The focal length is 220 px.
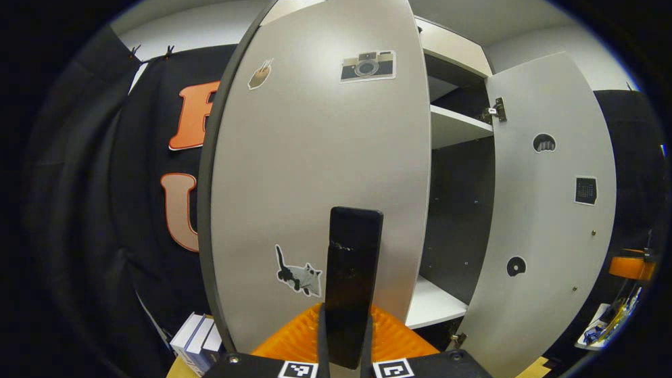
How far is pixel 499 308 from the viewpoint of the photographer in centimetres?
26.4

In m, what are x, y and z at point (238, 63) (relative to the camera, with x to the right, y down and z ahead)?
(-0.146, -0.214, 0.248)

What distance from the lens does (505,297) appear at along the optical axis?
0.261m

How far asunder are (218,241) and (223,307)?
0.366ft

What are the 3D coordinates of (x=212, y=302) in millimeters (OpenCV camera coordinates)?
(-175, 176, 226)

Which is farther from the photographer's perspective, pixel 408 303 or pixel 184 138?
pixel 184 138

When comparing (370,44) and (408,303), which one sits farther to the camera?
(370,44)

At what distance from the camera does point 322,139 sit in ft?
0.605

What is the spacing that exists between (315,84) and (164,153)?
73.6cm

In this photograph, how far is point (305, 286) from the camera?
0.179 metres

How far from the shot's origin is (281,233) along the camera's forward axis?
0.191m

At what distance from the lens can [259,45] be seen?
238 mm

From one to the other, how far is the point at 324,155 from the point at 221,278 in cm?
21.5

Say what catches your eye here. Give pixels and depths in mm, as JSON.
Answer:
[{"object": "cat sticker", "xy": [299, 274], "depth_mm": 183}, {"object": "small brownish sticker", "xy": [260, 74], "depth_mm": 225}]

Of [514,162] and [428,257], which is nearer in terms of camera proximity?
[514,162]

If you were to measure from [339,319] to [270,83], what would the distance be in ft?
0.877

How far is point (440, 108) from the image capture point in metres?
0.321

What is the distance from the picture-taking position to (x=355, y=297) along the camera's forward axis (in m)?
0.119
